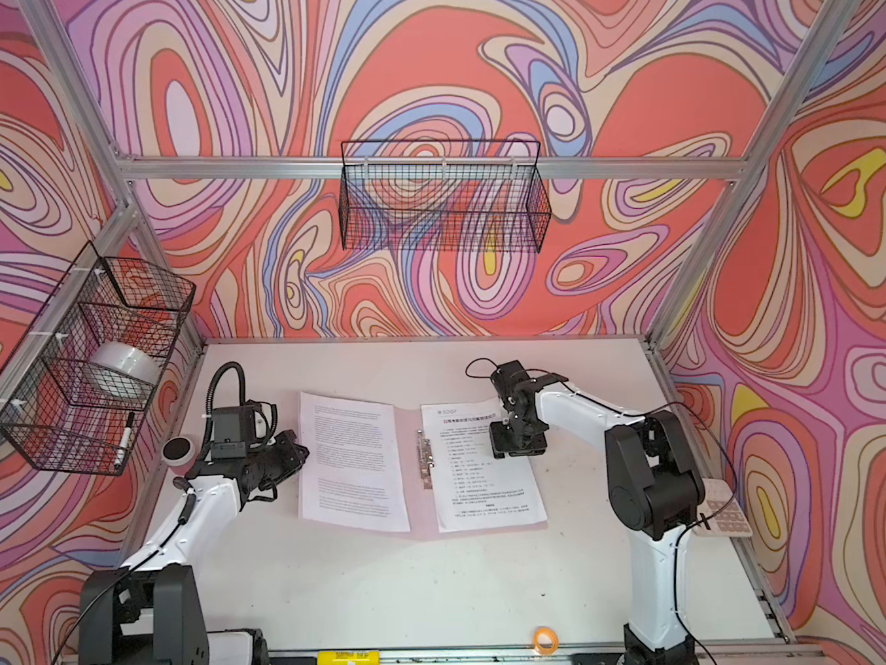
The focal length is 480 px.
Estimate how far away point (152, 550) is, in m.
0.472
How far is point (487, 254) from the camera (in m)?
1.110
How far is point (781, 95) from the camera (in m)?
0.835
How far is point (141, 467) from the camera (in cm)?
101.5
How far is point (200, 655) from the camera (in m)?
0.451
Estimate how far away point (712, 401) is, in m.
1.059
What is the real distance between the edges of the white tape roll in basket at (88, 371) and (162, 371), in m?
0.098
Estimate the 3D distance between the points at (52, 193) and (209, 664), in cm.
75.6
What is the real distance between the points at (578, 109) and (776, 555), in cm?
88.8
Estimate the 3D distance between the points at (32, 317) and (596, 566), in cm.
99.6
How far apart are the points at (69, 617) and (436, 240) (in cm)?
98.9
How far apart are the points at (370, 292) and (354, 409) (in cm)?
30.5
